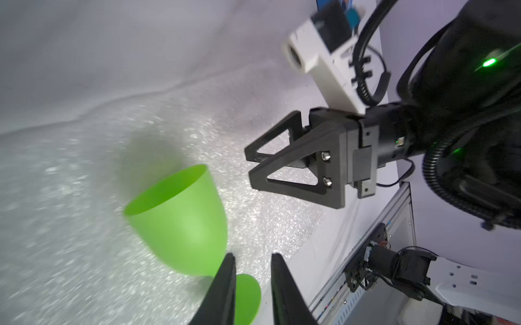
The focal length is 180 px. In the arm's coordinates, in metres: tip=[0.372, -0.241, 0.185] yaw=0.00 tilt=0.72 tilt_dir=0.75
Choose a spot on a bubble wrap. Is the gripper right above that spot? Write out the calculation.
Bubble wrap: at (82, 272)
Going straight down, the gripper lands at: (205, 217)
Error right in the image: about -0.100 m
Error up in the image: about -0.054 m
Image right, in the arm's axes = (cos(yaw), sin(yaw)) = (cos(0.00), sin(0.00)) = (1.000, 0.000)
Image up, in the arm's axes = (-sin(yaw), cos(yaw)) = (0.000, 1.000)
Move = error right * image right + error up * image up = -0.100 * (1.000, 0.000) + (-0.054) * (0.000, 1.000) = (-0.100, -0.054) m
Target = tip + move = (0.372, -0.241) + (-0.100, -0.054) = (0.272, -0.295) m
Length of the move = sqrt((-0.100)^2 + (-0.054)^2) = 0.114 m
Lined up (within 0.02 m)? 0.114 >= 0.02, so no
